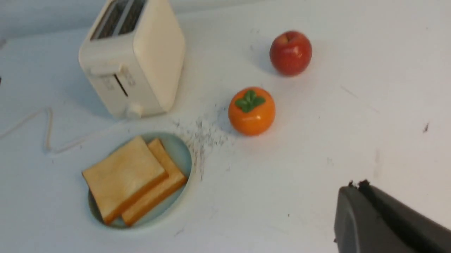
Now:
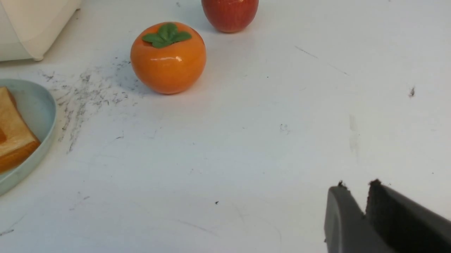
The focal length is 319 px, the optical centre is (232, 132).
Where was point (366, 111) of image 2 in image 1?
[388, 146]
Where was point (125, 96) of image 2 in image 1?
[226, 138]
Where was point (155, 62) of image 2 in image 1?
[245, 121]
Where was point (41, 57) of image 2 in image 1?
[170, 109]
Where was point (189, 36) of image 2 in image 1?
[264, 100]
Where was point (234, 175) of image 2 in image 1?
[297, 195]
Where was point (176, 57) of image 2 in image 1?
[257, 116]
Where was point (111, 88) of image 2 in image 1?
[216, 132]
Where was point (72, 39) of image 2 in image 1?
[184, 90]
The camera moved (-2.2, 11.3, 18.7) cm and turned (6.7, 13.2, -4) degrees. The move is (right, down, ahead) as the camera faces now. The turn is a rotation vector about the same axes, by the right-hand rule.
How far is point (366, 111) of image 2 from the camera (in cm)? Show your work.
Same point in image 1: (388, 146)
Lens distortion: small
Without the rotation = (388, 146) rotated by (-6.7, -13.2, 4) degrees = (304, 189)
Shift in y = 189 − 111 = 78 px
Pixels from centre = 189 − 132 = 57 px
Depth = (focal length × move down − pixels from centre × move ahead) ÷ shift = (319 × 11.3 − 57 × 18.7) ÷ 78 = (3604.7 − 1065.9) ÷ 78 = 2538.8 ÷ 78 = 32.5 cm
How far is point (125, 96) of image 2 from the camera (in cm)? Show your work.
Same point in image 1: (226, 138)
Lens distortion: small
Without the rotation = (226, 138) rotated by (-6.7, -13.2, 4) degrees = (149, 173)
Shift in y = 173 − 96 = 77 px
Pixels from centre = 173 − 132 = 41 px
Depth = (focal length × move down − pixels from centre × move ahead) ÷ shift = (319 × 11.3 − 41 × 18.7) ÷ 77 = (3604.7 − 766.7) ÷ 77 = 2838 ÷ 77 = 36.9 cm
